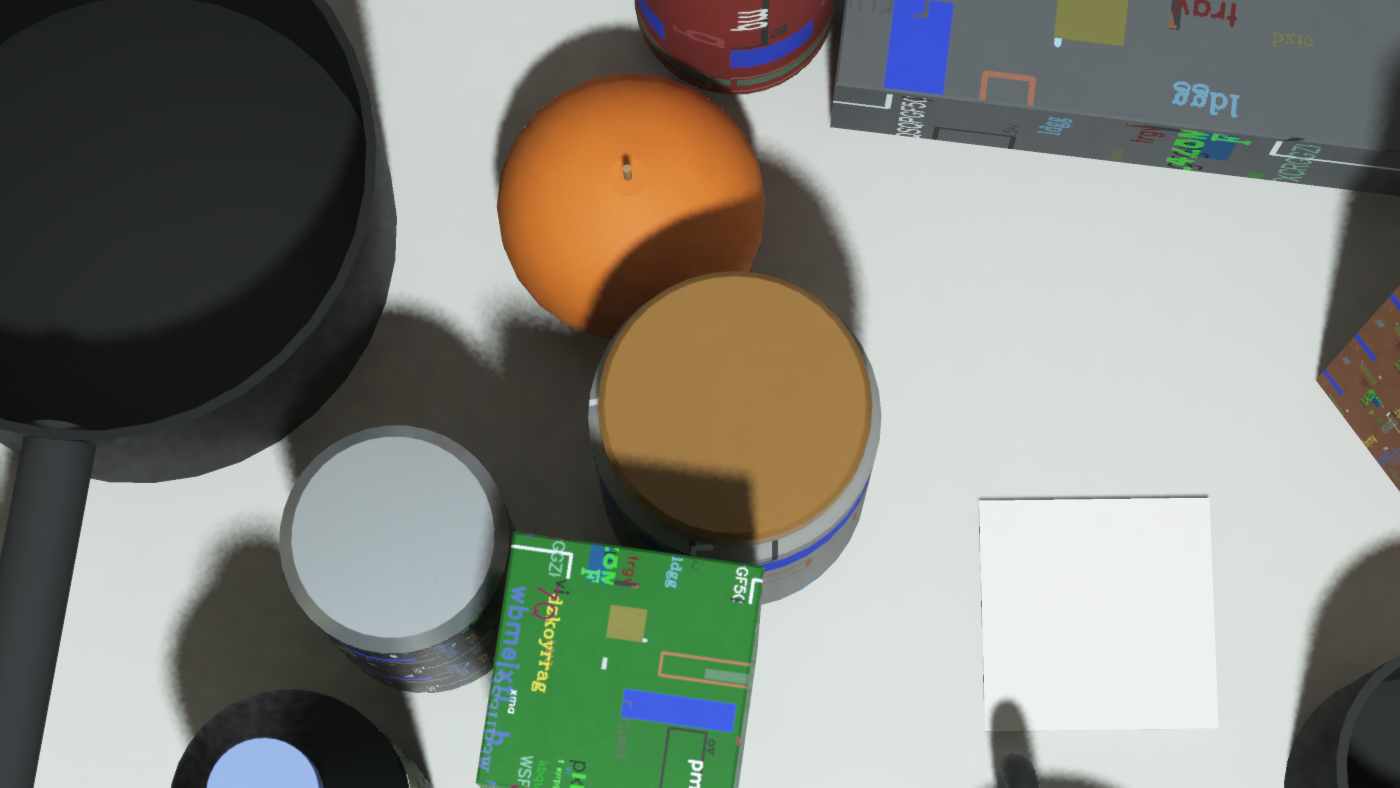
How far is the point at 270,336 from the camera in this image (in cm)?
113.0

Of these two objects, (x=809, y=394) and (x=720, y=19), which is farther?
(x=720, y=19)

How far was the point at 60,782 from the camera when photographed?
110.8 cm

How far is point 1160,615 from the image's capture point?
1113 millimetres

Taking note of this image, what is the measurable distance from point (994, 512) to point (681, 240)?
14.1cm

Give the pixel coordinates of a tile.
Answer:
(1097, 615)

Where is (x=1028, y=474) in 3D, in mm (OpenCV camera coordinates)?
(105, 26, 1124)

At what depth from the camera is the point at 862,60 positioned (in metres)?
1.095

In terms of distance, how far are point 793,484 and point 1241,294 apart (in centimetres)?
21.6

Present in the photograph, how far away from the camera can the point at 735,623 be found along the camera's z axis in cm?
91.3

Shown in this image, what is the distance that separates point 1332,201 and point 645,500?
0.930 feet

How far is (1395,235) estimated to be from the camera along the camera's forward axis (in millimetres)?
1138

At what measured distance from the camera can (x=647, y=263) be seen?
106.5 cm

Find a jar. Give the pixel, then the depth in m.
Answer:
(736, 427), 0.992 m

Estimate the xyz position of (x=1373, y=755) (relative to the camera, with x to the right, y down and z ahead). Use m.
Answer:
(0.212, 0.114, 1.103)

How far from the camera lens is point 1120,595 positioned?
1114mm

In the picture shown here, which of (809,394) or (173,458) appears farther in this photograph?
(173,458)

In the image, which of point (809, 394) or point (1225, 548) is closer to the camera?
point (809, 394)
